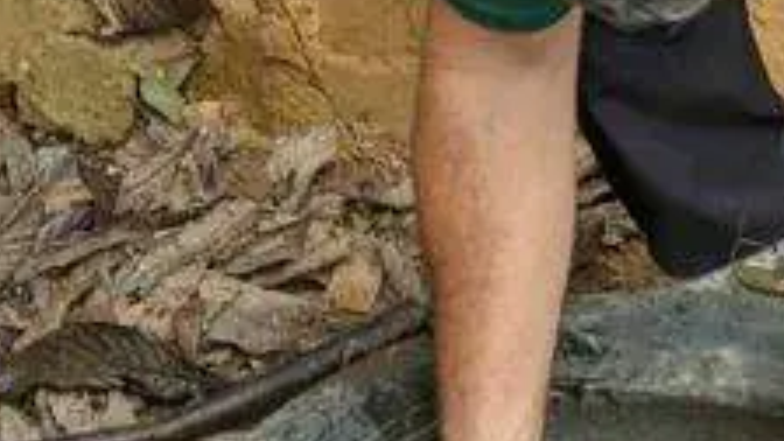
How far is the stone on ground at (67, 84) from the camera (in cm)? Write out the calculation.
Opposite edges: (12, 90), (137, 90)
Real size ≈ 16.6 cm
Apparent size = 137 - 12 = 125 px
Focal length ≈ 3030 px
Distance = focal length × real size / apparent size = 3030 × 16.6 / 125 = 402.4 cm
